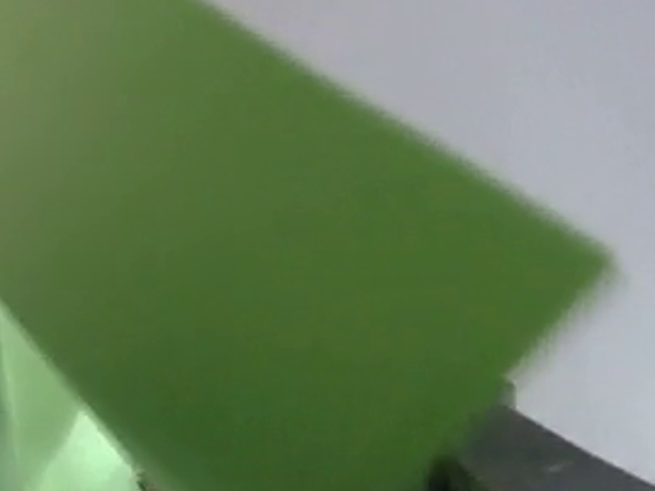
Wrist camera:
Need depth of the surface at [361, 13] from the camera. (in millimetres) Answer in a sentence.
The camera sees the surface at [361, 13] at a depth of 919 millimeters.

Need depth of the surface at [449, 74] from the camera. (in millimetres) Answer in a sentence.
The camera sees the surface at [449, 74] at a depth of 944 millimeters.

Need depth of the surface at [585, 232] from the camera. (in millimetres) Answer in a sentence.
The camera sees the surface at [585, 232] at a depth of 1016 millimeters.

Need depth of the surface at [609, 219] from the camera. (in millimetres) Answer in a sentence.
The camera sees the surface at [609, 219] at a depth of 1010 millimeters.

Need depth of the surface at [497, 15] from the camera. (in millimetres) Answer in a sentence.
The camera sees the surface at [497, 15] at a depth of 918 millimeters.

